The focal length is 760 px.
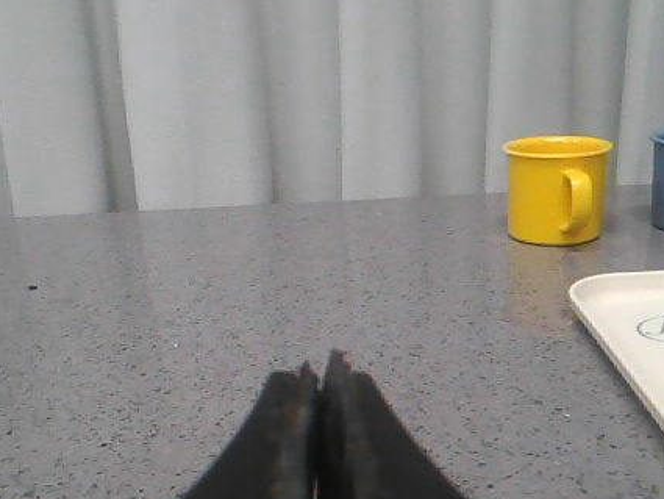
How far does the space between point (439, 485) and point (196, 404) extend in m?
0.287

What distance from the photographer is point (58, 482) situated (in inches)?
12.01

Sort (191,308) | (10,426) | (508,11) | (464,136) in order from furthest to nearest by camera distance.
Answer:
(464,136), (508,11), (191,308), (10,426)

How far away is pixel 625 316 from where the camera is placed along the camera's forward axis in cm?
42.3

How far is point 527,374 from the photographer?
1.208 feet

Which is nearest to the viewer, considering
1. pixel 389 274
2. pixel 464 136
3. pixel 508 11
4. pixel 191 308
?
pixel 191 308

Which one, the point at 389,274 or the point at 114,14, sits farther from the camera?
the point at 114,14

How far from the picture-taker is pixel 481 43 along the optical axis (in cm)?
69.4

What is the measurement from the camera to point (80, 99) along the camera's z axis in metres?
0.703

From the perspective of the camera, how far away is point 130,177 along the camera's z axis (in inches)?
29.21

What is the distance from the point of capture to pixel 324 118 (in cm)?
71.8

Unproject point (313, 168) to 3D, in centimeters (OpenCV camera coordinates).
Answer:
(-1.8, -7.8, 73.4)

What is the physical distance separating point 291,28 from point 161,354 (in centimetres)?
38.0

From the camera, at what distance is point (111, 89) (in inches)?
28.17

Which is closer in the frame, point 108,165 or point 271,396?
point 271,396

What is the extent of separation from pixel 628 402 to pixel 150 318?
0.907 ft

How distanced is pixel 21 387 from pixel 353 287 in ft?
0.689

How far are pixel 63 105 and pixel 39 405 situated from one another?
1.336ft

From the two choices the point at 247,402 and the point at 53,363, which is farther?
the point at 53,363

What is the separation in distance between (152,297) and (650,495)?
1.087ft

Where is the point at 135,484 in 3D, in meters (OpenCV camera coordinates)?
(-0.077, 0.092, 0.301)

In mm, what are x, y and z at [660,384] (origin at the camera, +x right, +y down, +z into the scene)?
(147, 60, 347)

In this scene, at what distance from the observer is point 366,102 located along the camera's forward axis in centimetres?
70.5
